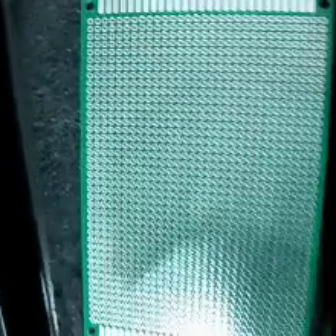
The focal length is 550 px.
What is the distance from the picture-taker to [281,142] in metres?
0.168

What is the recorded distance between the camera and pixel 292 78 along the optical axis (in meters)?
0.164

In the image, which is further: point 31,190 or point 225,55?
point 31,190

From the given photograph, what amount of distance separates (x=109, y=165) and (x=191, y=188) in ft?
0.095

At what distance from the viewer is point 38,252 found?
0.654 ft

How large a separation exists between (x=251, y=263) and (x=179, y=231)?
26 millimetres

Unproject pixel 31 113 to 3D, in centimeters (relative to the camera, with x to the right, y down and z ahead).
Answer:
(-4.8, -2.0, 19.1)

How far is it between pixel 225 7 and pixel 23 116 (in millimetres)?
80

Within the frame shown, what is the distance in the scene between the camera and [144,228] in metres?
0.185

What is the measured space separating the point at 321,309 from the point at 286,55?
3.26 inches

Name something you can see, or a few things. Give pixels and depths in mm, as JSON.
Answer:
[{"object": "PCB", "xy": [205, 173], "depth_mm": 177}]

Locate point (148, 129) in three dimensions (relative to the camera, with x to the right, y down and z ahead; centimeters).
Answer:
(-0.6, -1.3, 17.9)

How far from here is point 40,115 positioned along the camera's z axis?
190 millimetres

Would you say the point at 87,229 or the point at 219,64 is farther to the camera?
the point at 87,229

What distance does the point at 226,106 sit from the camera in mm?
171

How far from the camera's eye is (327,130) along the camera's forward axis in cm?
16.3

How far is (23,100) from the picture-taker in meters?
0.191

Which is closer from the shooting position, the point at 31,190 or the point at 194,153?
the point at 194,153
